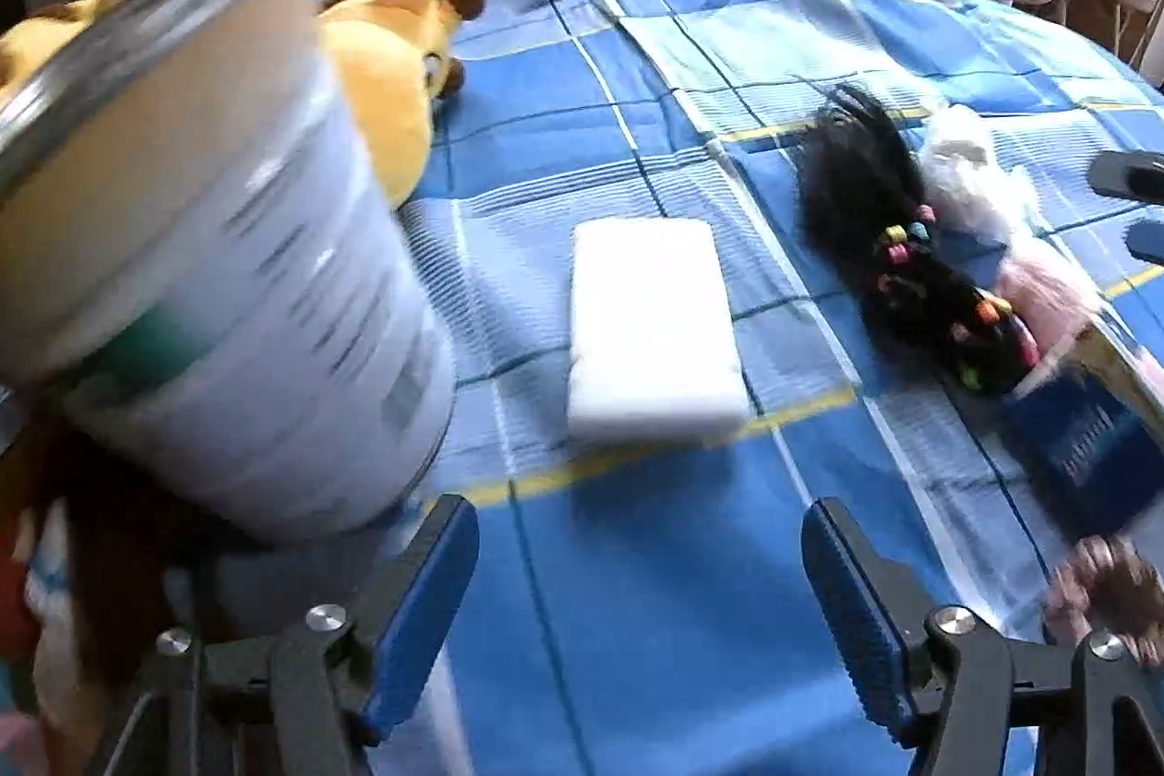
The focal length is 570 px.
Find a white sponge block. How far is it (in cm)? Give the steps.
Position in the image: (653, 325)
Opposite edges: (570, 332), (732, 326)
Apparent span = sqrt((732 - 570)^2 + (332 - 326)^2) = 162 px
Real span: about 5.6 cm
Depth = focal length * real span / apparent span = 570 * 5.6 / 162 = 19.7 cm
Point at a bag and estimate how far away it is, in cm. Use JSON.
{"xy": [966, 168], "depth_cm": 23.2}
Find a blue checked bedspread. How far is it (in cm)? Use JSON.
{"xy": [643, 676], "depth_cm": 15.1}
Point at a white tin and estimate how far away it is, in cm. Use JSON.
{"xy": [181, 306], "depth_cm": 8.4}
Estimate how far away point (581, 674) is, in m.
0.151
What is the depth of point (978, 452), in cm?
18.7
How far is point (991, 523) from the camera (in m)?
0.171
